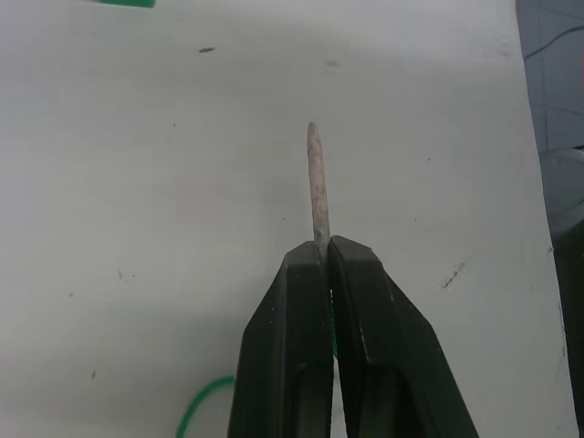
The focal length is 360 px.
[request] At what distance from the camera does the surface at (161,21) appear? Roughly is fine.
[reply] approx. 7 inches
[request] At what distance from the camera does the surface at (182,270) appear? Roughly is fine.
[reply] approx. 5 inches
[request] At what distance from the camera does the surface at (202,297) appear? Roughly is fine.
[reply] approx. 5 inches
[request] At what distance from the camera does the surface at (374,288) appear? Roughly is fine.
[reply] approx. 3 inches
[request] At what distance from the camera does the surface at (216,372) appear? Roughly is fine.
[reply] approx. 5 inches
